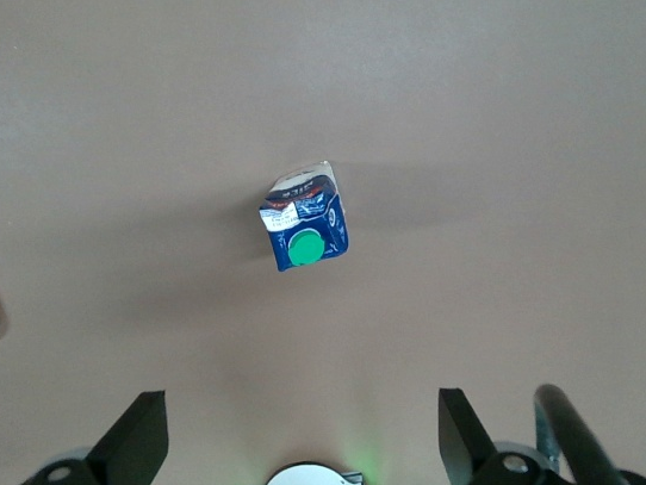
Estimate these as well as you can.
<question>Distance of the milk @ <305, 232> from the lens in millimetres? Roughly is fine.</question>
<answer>about 428 mm</answer>
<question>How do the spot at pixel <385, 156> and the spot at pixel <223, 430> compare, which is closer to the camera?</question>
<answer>the spot at pixel <385, 156></answer>
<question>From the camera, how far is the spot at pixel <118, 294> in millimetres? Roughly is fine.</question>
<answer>about 653 mm</answer>
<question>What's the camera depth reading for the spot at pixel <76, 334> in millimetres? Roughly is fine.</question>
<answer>about 668 mm</answer>
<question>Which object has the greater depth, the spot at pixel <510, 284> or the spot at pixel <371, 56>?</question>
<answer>the spot at pixel <510, 284></answer>
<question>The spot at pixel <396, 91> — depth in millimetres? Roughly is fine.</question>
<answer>about 585 mm</answer>
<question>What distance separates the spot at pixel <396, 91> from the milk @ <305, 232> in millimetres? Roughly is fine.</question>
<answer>about 267 mm</answer>
